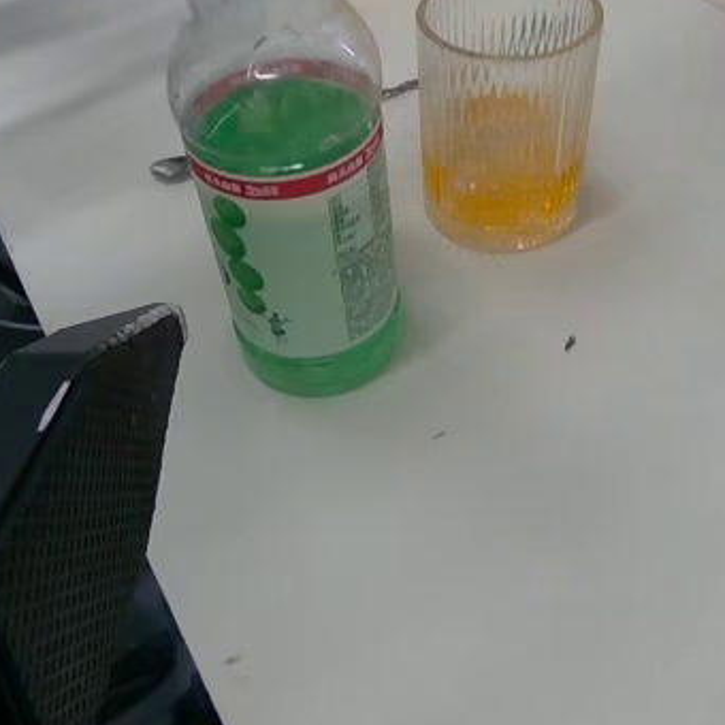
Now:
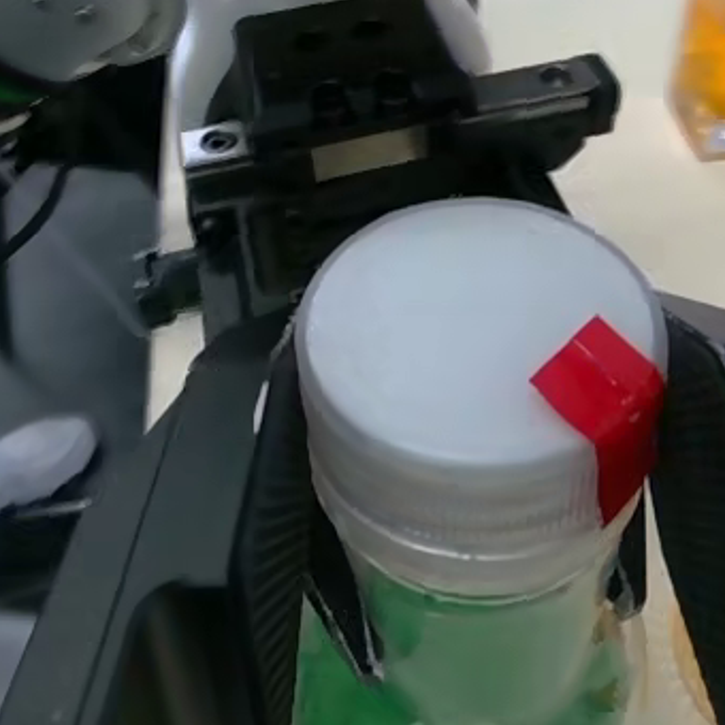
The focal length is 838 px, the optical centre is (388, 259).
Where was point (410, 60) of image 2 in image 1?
out of view
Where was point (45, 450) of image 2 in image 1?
out of view
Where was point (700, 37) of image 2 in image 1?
out of view
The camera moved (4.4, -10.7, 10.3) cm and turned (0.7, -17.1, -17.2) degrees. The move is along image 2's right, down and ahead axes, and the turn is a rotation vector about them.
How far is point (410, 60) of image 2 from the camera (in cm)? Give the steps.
Same point in image 1: out of view, so can't triangulate
Depth ≈ 13.2 cm
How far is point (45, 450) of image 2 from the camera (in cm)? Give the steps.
Same point in image 1: out of view, so can't triangulate
Depth ≈ 115.8 cm
